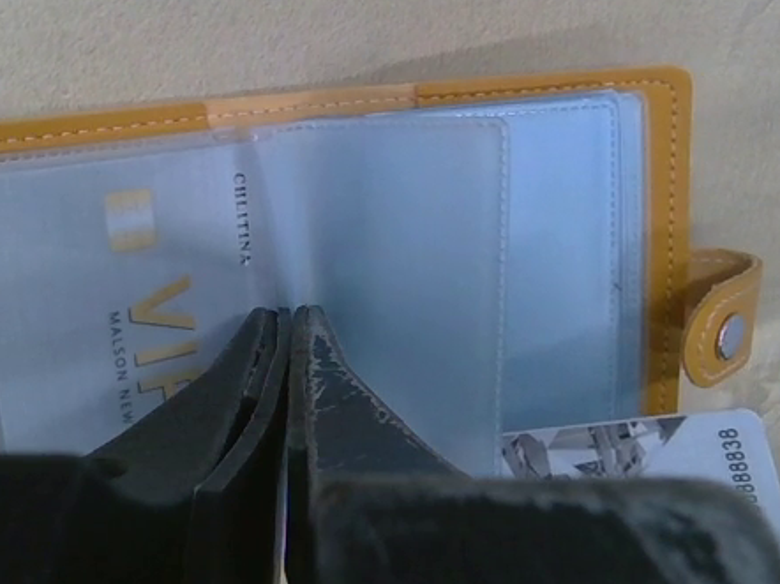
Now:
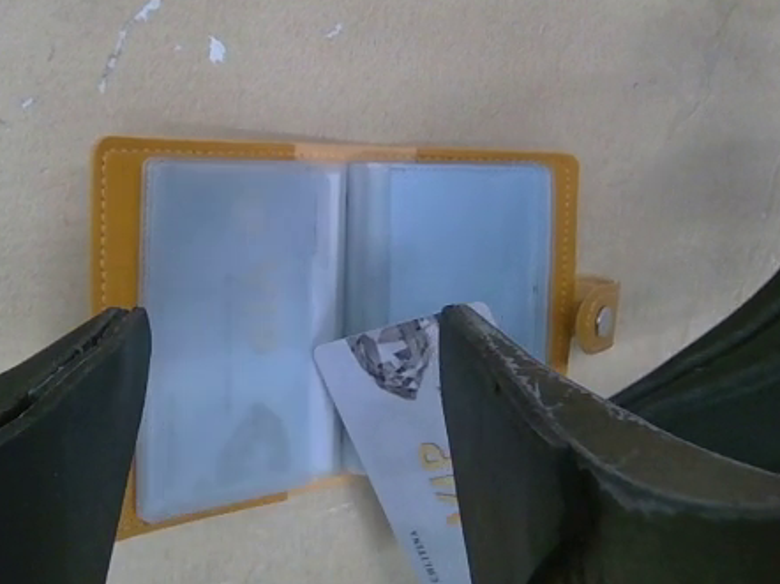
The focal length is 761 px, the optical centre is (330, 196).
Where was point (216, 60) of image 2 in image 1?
out of view
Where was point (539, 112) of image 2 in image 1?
[547, 23]
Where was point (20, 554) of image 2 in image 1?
on the gripper
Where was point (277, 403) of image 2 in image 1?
hidden
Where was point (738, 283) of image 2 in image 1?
out of view
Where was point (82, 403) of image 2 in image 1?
on the gripper
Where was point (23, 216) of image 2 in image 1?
out of view
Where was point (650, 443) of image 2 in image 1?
on the gripper
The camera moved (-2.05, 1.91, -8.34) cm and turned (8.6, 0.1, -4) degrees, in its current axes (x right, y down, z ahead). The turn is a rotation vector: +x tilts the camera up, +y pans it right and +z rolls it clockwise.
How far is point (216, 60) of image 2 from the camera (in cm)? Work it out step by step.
Same point in image 1: out of view, so can't triangulate
Depth ≈ 21.7 cm
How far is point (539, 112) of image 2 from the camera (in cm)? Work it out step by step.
Same point in image 1: (547, 23)
Lens distortion: small
Corrected for the turn = (547, 23) rotated by (-8.6, -0.1, 4) degrees = (548, 155)
Parallax in y = 155 - 112 = 43 px
Pixels from centre = 155 - 196 = -41 px
Depth = (focal length * move down - pixels from centre * move ahead) / parallax = (761 * 1.91 - (-41) * (-8.34)) / 43 = (1453.51 - 341.94) / 43 = 1111.57 / 43 = 25.9 cm
